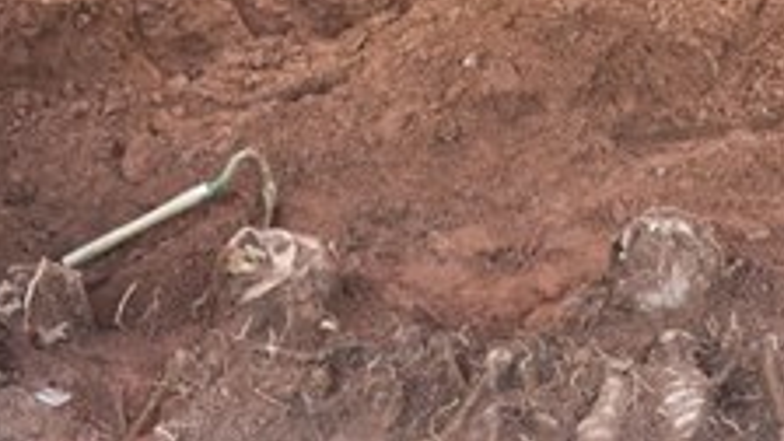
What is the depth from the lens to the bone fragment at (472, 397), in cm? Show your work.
Edge pixels: (502, 345), (448, 437)
Physical size parallel to the image plane ≈ 20.4 cm
Apparent size = √((502 - 448)² + (437 - 345)²) = 107 px
Focal length ≈ 2470 px
Distance = focal length · physical size / apparent size = 2470 · 20.4 / 107 = 470.9 cm
